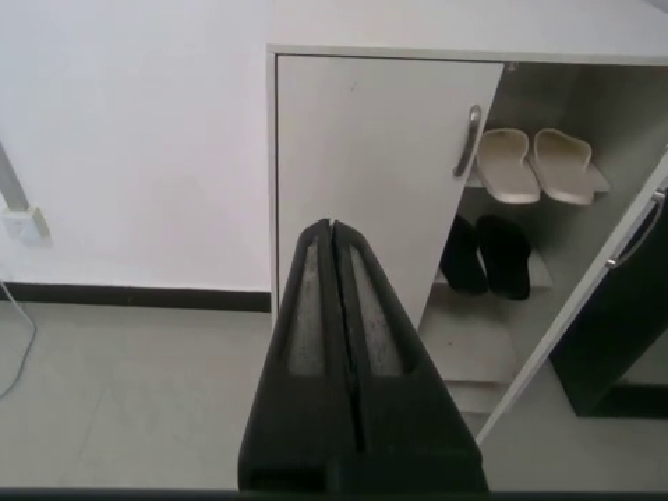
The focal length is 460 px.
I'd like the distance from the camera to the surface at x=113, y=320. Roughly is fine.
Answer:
38 in.
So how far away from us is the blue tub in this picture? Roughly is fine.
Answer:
Blue tub not visible.
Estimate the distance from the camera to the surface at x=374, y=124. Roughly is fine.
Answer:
18 in.
